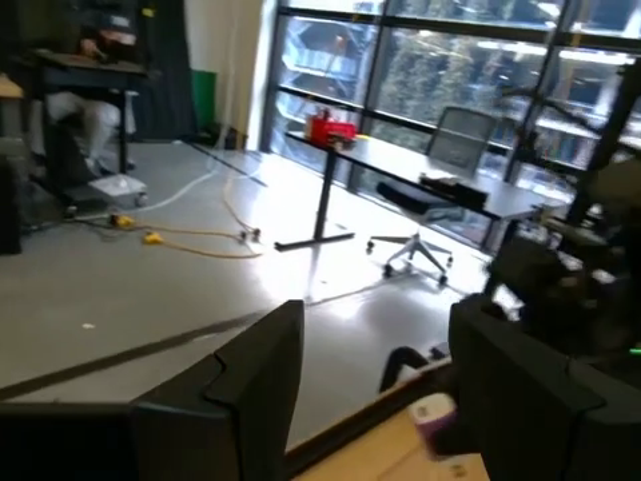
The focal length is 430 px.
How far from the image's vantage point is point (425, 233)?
3.572 m

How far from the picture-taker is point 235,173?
175.02 inches

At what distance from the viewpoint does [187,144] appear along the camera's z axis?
510.1 cm

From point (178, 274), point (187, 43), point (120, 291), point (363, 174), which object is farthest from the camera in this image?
point (187, 43)

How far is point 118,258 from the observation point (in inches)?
99.04

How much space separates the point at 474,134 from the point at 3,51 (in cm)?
290.8

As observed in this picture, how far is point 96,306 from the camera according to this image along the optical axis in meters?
2.063

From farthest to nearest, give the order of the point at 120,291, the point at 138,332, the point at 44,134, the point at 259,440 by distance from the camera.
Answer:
1. the point at 44,134
2. the point at 120,291
3. the point at 138,332
4. the point at 259,440

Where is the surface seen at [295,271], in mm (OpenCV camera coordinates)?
(-156, 200, 2763)

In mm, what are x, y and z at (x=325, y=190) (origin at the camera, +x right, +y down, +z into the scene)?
(35, -355, 3088)

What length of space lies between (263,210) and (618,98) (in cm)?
290.2

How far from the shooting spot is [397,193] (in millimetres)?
2871

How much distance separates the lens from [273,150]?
5144mm

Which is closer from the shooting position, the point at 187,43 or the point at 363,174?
the point at 363,174

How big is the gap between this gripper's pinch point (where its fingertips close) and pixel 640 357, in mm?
223

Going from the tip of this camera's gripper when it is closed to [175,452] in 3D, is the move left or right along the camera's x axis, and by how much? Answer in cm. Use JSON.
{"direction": "left", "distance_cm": 2.8}

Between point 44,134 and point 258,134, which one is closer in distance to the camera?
point 44,134

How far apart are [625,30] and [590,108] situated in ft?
1.646

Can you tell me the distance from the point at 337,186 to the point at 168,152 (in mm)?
1842

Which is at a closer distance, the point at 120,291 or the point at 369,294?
the point at 120,291

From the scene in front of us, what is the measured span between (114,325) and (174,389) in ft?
7.002

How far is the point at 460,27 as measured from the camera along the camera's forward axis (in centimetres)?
343.7

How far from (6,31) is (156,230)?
1.405 m

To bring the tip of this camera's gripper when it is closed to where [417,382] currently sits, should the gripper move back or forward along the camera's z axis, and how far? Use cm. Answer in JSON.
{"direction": "forward", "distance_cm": 49.4}

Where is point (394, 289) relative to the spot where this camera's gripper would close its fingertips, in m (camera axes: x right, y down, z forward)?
(0.468, 0.297, 2.686)

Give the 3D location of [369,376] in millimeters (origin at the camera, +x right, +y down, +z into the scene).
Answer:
(224, 620, 1964)

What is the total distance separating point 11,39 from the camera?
2.570 meters
